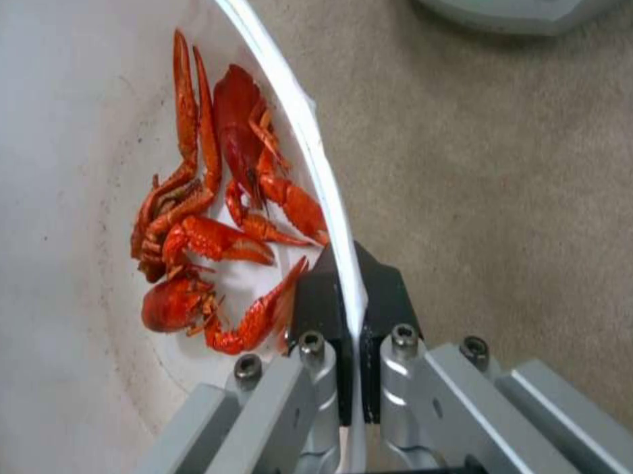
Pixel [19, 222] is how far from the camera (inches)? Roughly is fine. Roughly 7 in.
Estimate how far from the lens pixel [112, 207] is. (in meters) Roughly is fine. The camera is 0.21 m from pixel [112, 207].
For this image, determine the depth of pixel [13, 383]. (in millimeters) Roughly 188 mm.
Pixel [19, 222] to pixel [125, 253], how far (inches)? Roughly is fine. Approximately 2 in.
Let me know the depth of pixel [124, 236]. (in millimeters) Its depth is about 212 mm.
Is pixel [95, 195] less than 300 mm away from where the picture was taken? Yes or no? Yes
